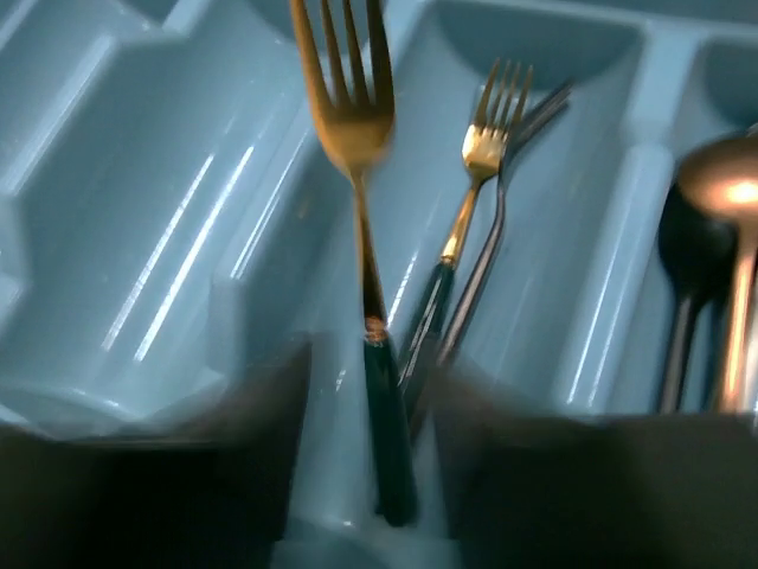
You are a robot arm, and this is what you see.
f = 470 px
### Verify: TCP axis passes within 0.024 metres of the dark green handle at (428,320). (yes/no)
no

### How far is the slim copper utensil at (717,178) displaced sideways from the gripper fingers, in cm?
right 13.6

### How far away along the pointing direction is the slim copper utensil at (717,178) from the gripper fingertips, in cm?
6.4

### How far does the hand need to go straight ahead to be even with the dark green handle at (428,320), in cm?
4.0

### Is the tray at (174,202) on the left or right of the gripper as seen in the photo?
left

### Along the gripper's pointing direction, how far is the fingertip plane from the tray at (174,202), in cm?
10.9

